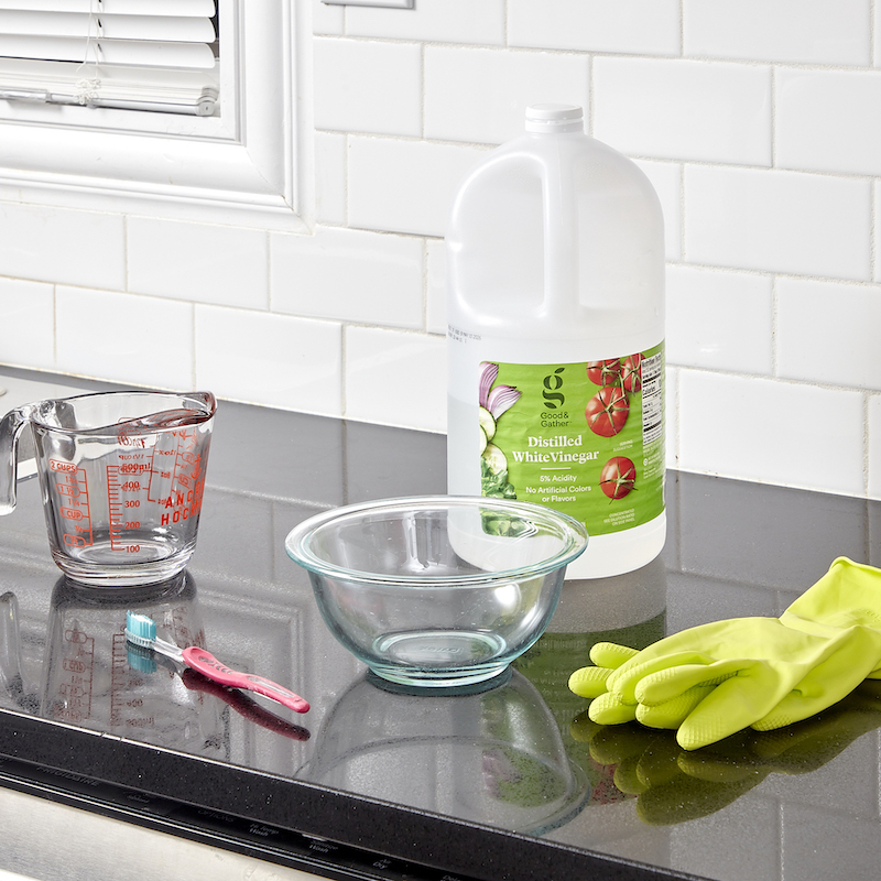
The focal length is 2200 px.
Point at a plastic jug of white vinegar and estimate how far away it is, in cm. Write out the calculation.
Position in the image: (561, 338)
Opposite edges: (537, 105), (585, 576)
Span in pixels = √((585 - 537)² + (576 - 105)²) = 473 px
Actual span ≈ 31.2 cm
Distance from the camera = focal length × actual span / span in pixels = 2200 × 31.2 / 473 = 145.1 cm
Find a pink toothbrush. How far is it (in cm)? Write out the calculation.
Position in the image: (209, 664)
Opposite edges: (127, 627), (308, 710)
Span in pixels = √((308 - 127)² + (710 - 627)²) = 199 px
Actual span ≈ 12.1 cm
Distance from the camera = focal length × actual span / span in pixels = 2200 × 12.1 / 199 = 133.8 cm
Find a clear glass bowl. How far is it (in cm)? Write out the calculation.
Position in the image: (437, 583)
Opposite edges: (310, 583), (561, 580)
Span in pixels = √((561 - 310)² + (583 - 580)²) = 251 px
Actual span ≈ 14.9 cm
Distance from the camera = focal length × actual span / span in pixels = 2200 × 14.9 / 251 = 130.6 cm
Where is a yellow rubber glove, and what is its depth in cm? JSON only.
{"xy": [811, 653], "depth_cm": 126.7}
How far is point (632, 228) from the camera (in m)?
1.524
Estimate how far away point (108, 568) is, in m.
1.469
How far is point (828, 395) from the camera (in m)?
1.628
